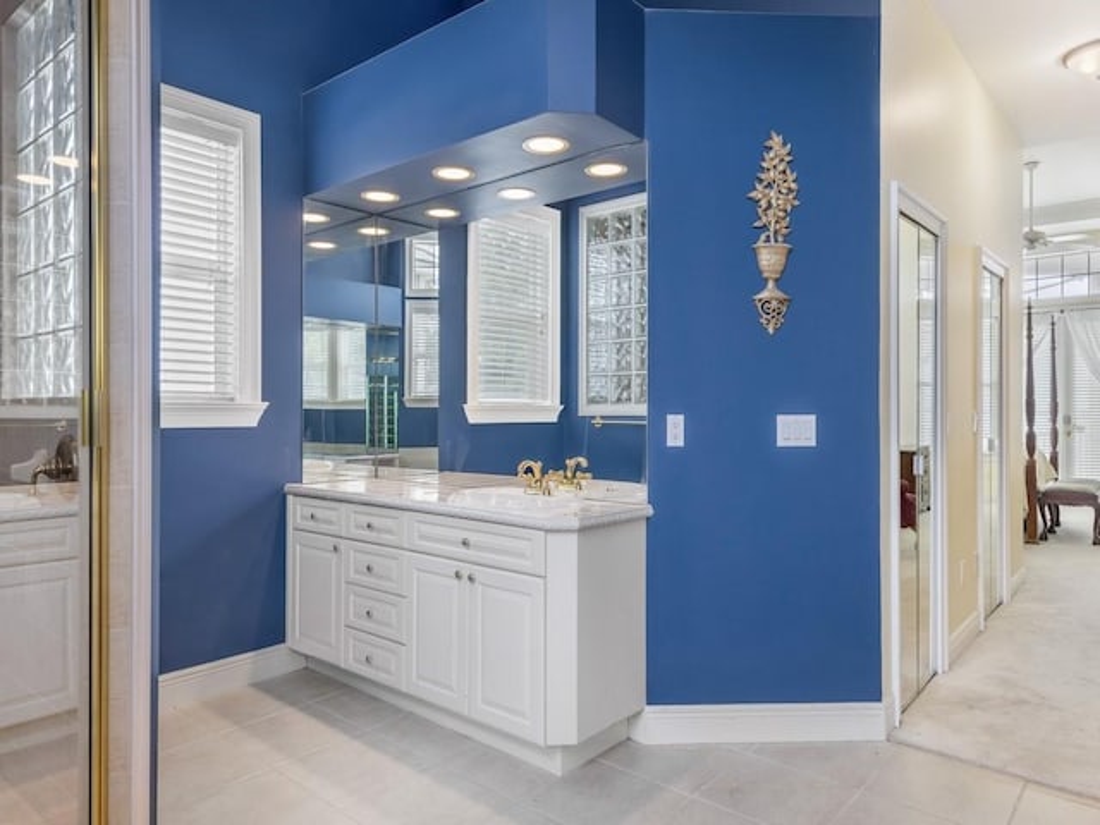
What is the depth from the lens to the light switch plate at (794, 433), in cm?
285.0
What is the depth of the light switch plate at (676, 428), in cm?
287.9
